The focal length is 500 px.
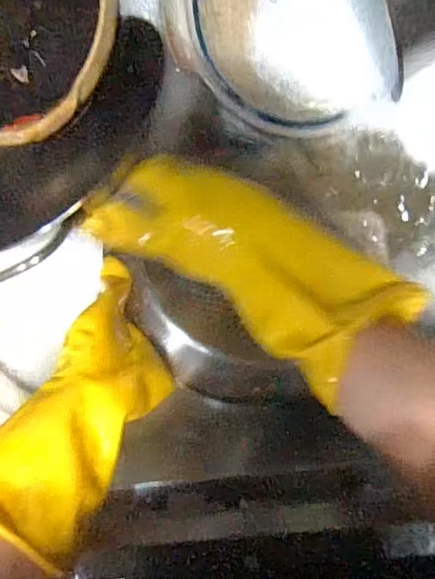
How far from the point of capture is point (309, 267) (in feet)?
1.082

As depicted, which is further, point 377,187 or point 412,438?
point 377,187

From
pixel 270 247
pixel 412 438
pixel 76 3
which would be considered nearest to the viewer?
pixel 412 438

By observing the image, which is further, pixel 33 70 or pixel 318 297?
pixel 33 70

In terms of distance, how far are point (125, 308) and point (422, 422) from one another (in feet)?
0.782

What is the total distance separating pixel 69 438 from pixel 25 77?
0.338m

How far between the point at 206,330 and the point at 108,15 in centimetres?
26.5

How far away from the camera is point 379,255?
482mm

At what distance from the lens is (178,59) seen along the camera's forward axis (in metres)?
0.443

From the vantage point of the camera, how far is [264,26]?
47.1cm

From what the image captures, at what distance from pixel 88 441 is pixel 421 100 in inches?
16.36

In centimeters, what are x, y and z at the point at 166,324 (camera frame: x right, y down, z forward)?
(-4.2, 3.0, 40.7)

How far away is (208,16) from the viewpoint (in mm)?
455

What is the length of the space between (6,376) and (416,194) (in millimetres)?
429

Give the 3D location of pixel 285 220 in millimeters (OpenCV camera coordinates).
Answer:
(46, -47, 353)

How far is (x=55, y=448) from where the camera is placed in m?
0.308

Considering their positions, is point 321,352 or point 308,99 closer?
point 321,352

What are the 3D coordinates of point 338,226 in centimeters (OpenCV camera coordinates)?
(11.2, -5.8, 48.4)

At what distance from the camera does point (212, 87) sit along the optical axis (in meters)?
0.456

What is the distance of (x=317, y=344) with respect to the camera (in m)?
0.313

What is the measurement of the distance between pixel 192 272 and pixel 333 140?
0.207m

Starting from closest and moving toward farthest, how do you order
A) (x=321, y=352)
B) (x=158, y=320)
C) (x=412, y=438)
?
(x=412, y=438)
(x=321, y=352)
(x=158, y=320)

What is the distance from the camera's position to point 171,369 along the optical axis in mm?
405
